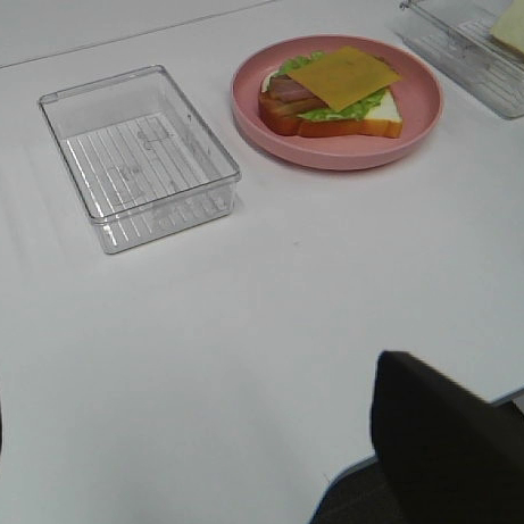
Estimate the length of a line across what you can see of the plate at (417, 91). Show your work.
Physical size ≈ 20.4 cm
Opposite edges: (232, 102), (442, 102)
Apparent size = 442 - 232 = 210 px
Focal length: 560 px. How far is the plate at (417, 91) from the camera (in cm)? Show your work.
Distance from the camera = focal length · physical size / apparent size = 560 · 20.4 / 210 = 54.4 cm
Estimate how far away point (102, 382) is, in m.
0.397
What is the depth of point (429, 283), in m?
0.444
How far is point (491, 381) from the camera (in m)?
0.387
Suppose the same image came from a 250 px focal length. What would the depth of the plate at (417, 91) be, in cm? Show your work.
Distance from the camera = focal length · physical size / apparent size = 250 · 20.4 / 210 = 24.3 cm
